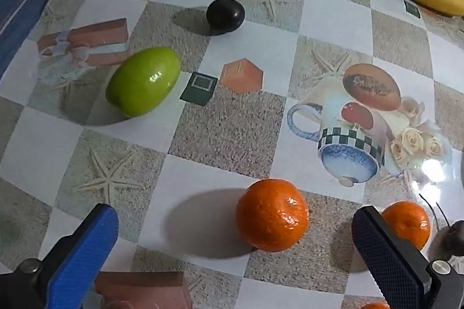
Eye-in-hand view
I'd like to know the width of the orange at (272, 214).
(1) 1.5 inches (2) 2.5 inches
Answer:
1
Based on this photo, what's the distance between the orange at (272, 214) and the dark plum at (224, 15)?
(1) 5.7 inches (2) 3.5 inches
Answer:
1
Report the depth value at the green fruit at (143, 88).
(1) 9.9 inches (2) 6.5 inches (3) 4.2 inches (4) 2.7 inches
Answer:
2
